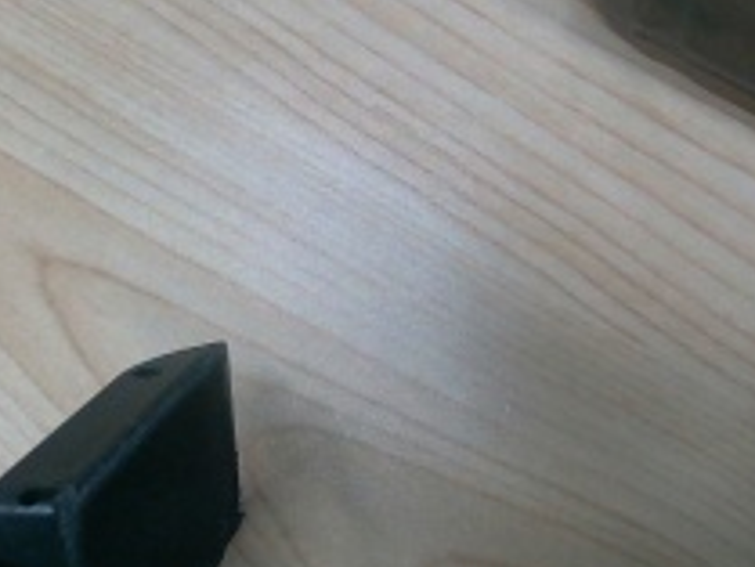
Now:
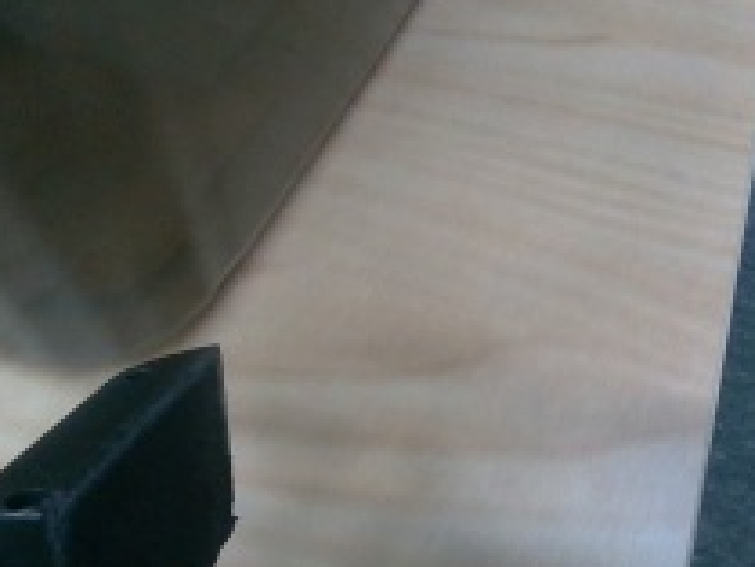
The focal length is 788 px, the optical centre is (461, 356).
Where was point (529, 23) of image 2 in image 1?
out of view
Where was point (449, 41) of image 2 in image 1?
out of view
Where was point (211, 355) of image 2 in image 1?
on the gripper
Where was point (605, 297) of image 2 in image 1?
out of view
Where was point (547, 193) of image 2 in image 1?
out of view
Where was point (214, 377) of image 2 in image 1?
on the gripper
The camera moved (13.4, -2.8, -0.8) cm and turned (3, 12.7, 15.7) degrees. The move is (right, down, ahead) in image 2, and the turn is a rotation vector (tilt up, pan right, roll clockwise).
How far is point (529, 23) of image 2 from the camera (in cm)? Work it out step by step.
Match in image 1: out of view, so can't triangulate
Depth by eye: about 20.3 cm
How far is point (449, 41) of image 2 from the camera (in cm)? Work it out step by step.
Match in image 1: out of view, so can't triangulate
Depth by eye: about 19.7 cm
